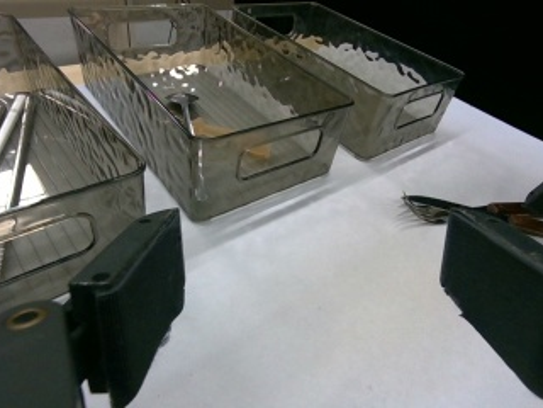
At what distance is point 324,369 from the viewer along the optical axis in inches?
8.45

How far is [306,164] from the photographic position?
0.323 meters

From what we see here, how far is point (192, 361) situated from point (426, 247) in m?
0.206

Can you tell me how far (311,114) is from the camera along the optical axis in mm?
282

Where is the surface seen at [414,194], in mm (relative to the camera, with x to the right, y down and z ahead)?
(141, -9, 356)

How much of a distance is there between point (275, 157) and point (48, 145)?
0.652ft

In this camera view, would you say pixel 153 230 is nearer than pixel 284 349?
Yes

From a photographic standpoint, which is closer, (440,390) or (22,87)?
(440,390)

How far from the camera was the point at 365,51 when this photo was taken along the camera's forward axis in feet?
1.667

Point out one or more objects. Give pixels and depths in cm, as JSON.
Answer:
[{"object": "fork", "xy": [433, 208], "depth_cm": 33.9}]

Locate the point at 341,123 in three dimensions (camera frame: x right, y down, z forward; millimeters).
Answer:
(61, -70, 316)

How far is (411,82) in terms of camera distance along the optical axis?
46.9 centimetres

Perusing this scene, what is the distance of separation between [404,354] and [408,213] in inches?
5.61

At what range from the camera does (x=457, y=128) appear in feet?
1.575

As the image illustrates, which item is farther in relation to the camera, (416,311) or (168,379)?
(416,311)

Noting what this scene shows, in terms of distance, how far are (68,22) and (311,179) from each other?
0.414 m

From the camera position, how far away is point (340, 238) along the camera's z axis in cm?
29.7

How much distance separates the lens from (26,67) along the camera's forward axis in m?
0.357
